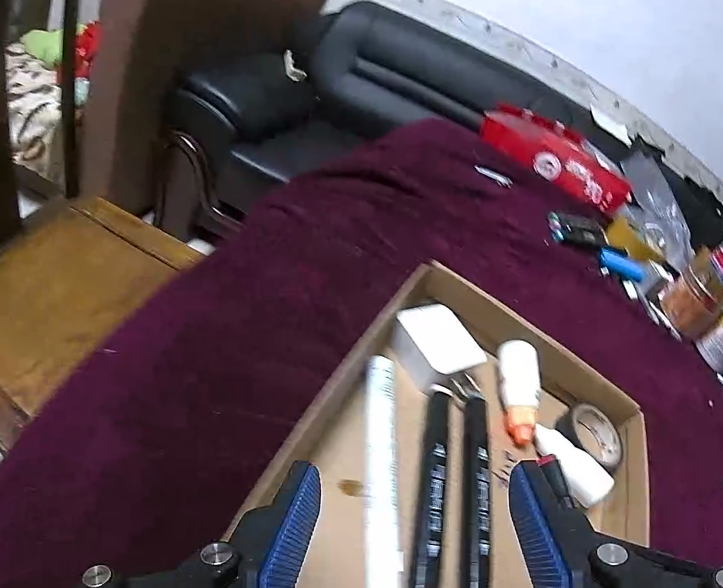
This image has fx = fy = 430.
(1) Work out how far the cardboard tray located at (634, 485) is from the camera's viewpoint. Report lengths in cm.
Solution: approx. 22.0cm
(2) How long would a straight line from the white pen located at (381, 485) to the cardboard tray located at (634, 485) be? Report lengths in cm.
Solution: approx. 18.0cm
(3) Camera-to-surface at (624, 571) range? Report lengths in cm.
Solution: approx. 5.6cm
(4) how far away is the white pen located at (381, 485) from the camera in this shot
Report lengths in cm.
Solution: approx. 18.6cm
(5) Give me the depth of the surface at (168, 358). Report lengths in cm.
Solution: approx. 20.6cm
(6) Which is the more faraway one, the surface at (70, 320) or the surface at (577, 63)?
Solution: the surface at (577, 63)
(7) depth of the surface at (129, 197) relative to the surface at (49, 338), how much more
Report lengths in cm.
Solution: approx. 77.1cm
(8) Quick sanity check: the surface at (206, 361) more than 10cm out from the camera?
Solution: yep
